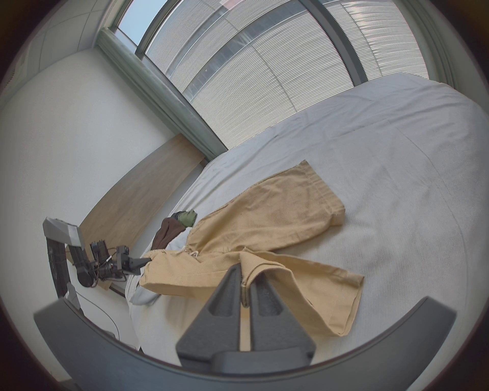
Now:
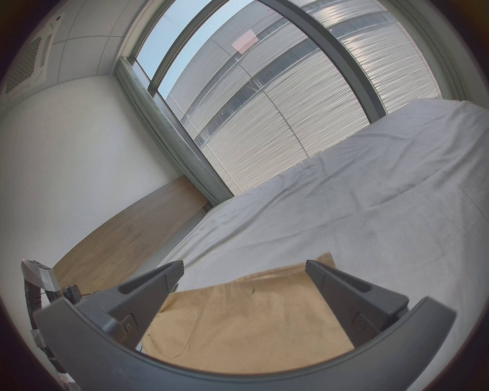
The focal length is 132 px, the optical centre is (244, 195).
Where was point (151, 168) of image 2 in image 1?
[148, 130]
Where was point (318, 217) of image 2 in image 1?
[300, 147]
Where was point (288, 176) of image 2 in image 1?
[278, 127]
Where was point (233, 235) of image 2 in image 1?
[238, 170]
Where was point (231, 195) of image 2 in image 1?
[226, 148]
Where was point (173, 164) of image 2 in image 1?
[169, 124]
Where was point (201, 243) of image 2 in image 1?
[208, 184]
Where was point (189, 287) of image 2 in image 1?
[209, 211]
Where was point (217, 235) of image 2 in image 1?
[223, 175]
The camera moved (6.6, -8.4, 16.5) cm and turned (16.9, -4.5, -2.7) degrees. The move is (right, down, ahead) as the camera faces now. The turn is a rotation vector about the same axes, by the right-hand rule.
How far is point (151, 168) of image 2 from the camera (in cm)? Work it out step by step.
Match in image 1: (148, 130)
Lens distortion: too large to triangulate
Estimated depth ≈ 111.6 cm
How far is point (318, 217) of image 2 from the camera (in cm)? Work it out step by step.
Match in image 1: (300, 147)
Lens distortion: too large to triangulate
Estimated depth ≈ 28.6 cm
